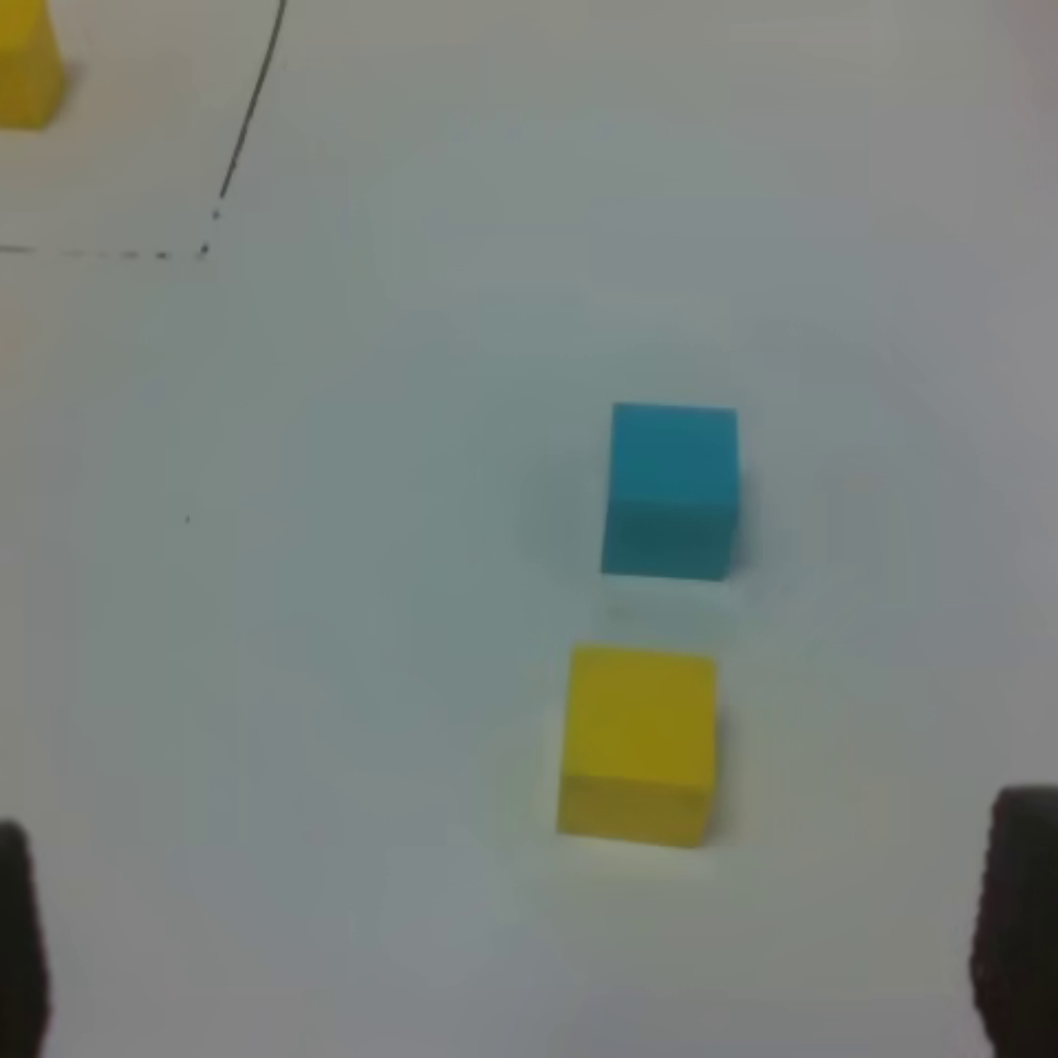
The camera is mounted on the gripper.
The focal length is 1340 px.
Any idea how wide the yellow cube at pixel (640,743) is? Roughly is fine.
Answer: 0.04 metres
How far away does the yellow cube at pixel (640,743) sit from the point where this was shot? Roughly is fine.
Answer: 0.35 metres
